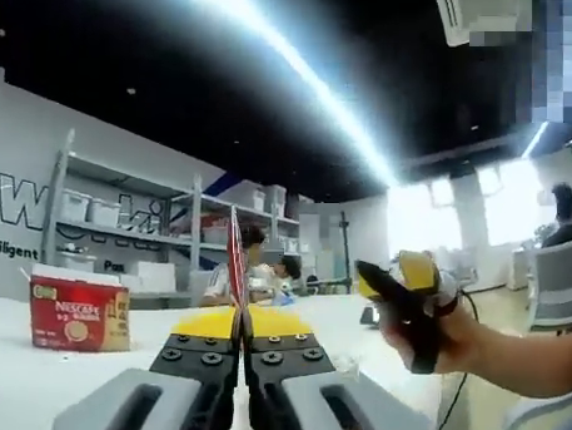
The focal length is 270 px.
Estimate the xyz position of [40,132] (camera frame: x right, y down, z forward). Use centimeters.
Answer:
(-247.7, -77.7, 170.9)

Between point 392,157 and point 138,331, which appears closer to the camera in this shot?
point 138,331

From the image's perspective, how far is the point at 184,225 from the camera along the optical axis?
3.237 metres

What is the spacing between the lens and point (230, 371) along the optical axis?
0.069 metres

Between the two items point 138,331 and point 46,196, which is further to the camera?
point 46,196

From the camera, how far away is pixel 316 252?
533.6cm

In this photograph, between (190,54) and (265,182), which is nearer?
(190,54)

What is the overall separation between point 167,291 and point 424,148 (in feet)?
15.202

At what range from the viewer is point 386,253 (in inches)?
218.23

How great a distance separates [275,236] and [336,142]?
1672mm

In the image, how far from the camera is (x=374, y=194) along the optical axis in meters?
6.046

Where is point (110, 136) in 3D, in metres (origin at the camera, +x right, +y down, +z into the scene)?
(-2.038, -0.891, 2.492)

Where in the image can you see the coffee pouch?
(234, 246)

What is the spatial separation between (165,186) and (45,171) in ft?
4.442

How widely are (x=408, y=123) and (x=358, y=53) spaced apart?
1.709m

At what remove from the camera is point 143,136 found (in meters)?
2.911

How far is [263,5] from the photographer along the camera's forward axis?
158.2 centimetres

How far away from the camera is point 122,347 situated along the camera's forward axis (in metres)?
0.481
